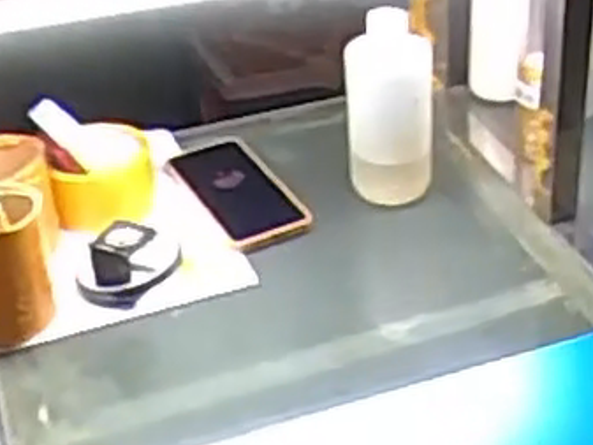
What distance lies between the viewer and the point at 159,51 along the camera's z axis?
3.600ft

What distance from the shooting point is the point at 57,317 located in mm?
925

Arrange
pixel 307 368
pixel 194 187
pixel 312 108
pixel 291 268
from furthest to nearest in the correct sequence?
1. pixel 312 108
2. pixel 194 187
3. pixel 291 268
4. pixel 307 368

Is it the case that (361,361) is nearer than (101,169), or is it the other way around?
(361,361)

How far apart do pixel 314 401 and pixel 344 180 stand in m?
0.271

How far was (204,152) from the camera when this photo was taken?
1112 millimetres

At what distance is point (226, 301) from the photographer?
3.037 ft

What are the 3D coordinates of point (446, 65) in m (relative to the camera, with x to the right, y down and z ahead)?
(0.162, -0.169, 1.234)

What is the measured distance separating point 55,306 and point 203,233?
134 millimetres

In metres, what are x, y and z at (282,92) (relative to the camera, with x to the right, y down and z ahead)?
(-0.014, -0.137, 1.217)

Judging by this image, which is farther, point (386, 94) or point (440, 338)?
point (386, 94)

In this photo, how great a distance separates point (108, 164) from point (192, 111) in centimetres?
21.5

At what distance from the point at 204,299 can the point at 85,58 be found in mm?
296

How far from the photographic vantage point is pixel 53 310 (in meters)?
0.926

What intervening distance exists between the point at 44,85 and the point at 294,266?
0.334 m

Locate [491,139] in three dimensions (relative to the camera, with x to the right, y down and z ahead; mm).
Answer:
(202, -86, 1174)

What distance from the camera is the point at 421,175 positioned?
3.387 ft

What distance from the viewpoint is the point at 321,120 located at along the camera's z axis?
1161 mm

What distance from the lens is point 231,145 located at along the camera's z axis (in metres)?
1.124

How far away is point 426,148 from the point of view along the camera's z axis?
1026 millimetres

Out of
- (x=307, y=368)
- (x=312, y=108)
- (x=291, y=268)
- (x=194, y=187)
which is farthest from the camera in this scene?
(x=312, y=108)

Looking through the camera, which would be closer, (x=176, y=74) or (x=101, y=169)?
(x=101, y=169)

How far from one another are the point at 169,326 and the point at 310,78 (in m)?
0.386
